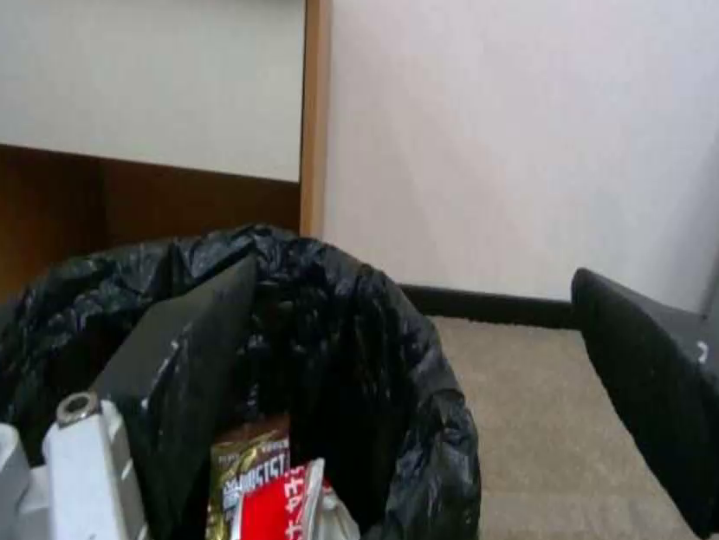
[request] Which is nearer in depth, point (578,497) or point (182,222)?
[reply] Pretty sure it's point (578,497).
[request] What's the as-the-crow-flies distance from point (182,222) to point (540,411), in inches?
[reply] Roughly 26 inches in a straight line.
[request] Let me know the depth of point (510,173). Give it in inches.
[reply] Maybe 31 inches.
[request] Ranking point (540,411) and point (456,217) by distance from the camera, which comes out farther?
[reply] Point (456,217) is further.
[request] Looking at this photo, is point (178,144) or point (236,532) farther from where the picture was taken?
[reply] It's point (178,144).
